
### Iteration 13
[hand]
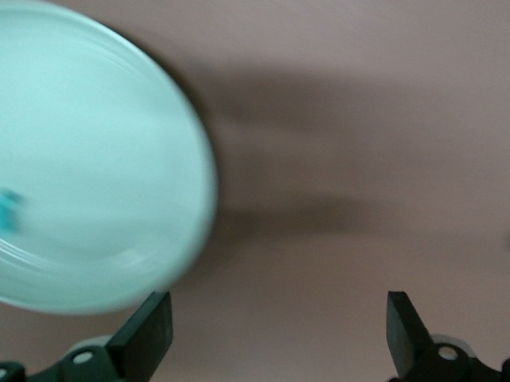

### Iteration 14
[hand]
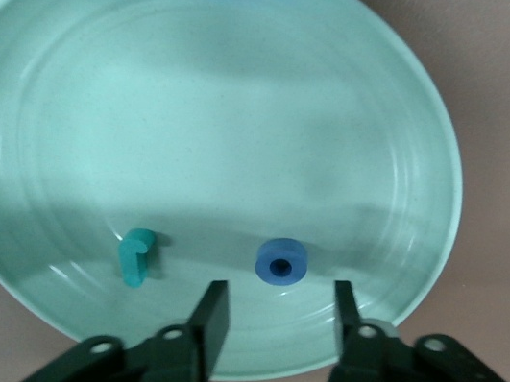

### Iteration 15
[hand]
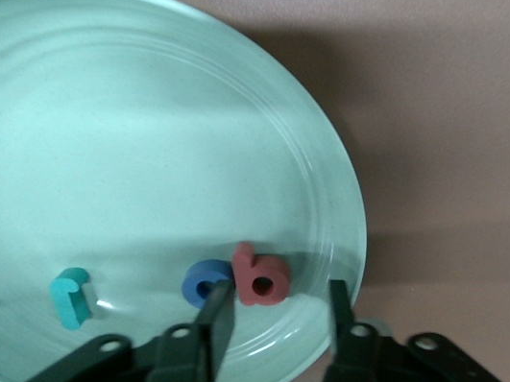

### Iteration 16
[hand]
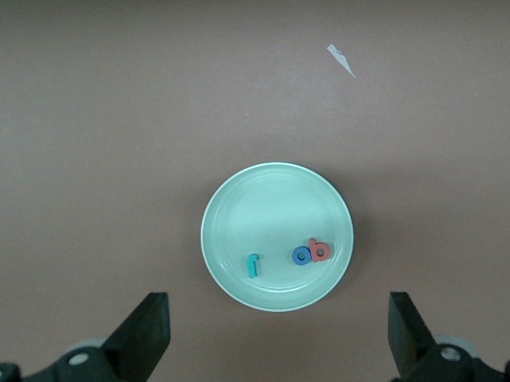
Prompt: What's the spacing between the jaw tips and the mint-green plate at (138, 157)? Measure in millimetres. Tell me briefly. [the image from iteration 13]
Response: About 143 mm.

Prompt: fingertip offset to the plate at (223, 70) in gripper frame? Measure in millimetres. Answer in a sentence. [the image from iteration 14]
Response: It's 20 mm to the left, 98 mm up and 13 mm back.

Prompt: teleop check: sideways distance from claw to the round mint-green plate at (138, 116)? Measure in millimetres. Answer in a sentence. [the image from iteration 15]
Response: It's 57 mm to the left.

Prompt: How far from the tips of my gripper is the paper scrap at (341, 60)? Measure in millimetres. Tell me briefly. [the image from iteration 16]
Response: Around 380 mm to the paper scrap at (341, 60).

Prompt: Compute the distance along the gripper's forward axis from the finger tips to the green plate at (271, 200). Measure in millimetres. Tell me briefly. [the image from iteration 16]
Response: Looks like 335 mm.

